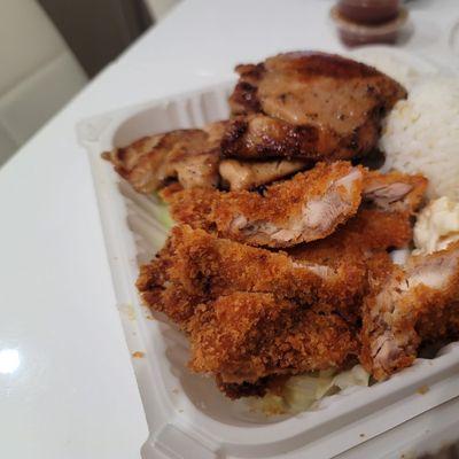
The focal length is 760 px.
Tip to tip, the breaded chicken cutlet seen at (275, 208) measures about 91 mm.
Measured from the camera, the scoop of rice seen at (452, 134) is 414 mm away.
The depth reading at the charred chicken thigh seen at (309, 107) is 406 mm.
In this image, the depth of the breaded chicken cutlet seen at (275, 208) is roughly 371 mm.
